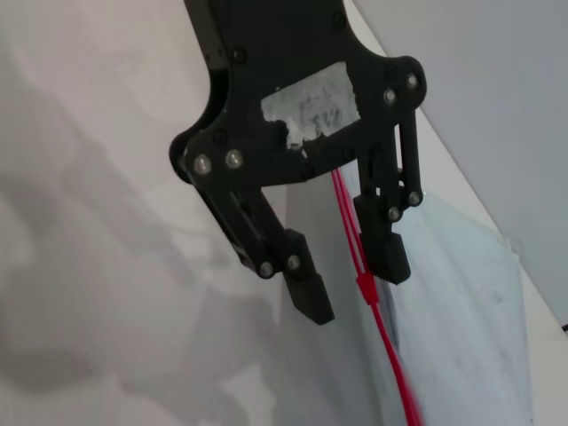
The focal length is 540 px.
The depth of the point at <477, 35> is 17.4 inches.
Between the point at <540, 249> and the point at <156, 394>, the one lying at greater depth is the point at <540, 249>.
From where the picture was taken, the point at <480, 135> is about 18.1 inches away.
Measured from the camera, the point at <548, 62> is 15.7 inches away.
The distance from the camera to the point at <533, 87> comes out to 16.2 inches.
The image puts the point at <526, 268> at a depth of 17.5 inches.
